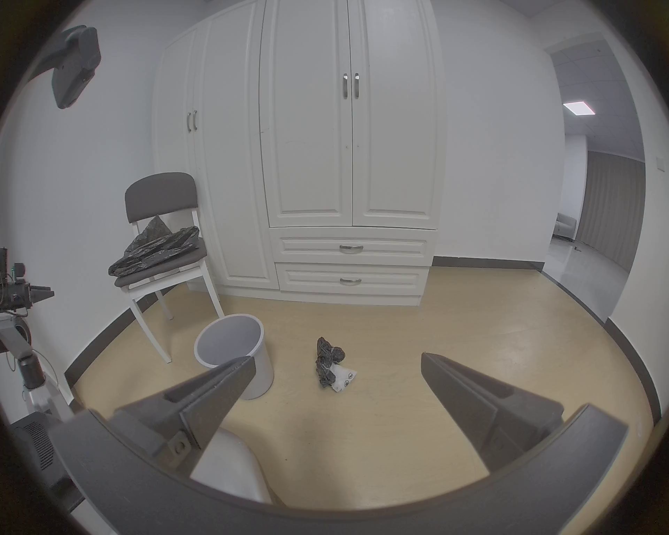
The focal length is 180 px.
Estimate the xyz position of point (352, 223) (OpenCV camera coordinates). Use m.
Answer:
(0.081, -0.201, 0.794)

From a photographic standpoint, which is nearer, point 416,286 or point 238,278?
point 416,286

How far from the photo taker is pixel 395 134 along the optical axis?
1.981ft

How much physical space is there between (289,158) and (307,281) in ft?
1.980

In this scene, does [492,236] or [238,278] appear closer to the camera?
[238,278]

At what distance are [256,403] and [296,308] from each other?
1.788 ft

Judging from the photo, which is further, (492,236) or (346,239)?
(492,236)

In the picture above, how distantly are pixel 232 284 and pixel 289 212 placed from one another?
0.608 m

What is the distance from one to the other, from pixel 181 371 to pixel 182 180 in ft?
2.977

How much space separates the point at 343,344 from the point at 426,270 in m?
0.537

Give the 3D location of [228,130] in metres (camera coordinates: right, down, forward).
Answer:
(-0.496, -0.641, 0.638)

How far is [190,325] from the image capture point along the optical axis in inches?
32.18

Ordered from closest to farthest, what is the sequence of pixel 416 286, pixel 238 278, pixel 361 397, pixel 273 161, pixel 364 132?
pixel 361 397, pixel 364 132, pixel 273 161, pixel 416 286, pixel 238 278

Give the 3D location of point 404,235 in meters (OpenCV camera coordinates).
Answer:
(0.314, -0.148, 0.779)

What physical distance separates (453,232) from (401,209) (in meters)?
0.872

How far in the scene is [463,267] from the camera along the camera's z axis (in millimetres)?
1381

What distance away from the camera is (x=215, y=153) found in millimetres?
691

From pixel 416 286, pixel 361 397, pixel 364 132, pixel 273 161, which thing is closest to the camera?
pixel 361 397

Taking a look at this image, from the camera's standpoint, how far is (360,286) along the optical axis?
934 millimetres

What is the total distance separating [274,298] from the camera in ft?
3.450

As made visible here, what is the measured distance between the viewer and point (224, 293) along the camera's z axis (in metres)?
1.088

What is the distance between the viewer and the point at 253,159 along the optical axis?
699mm

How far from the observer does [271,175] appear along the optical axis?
0.728m
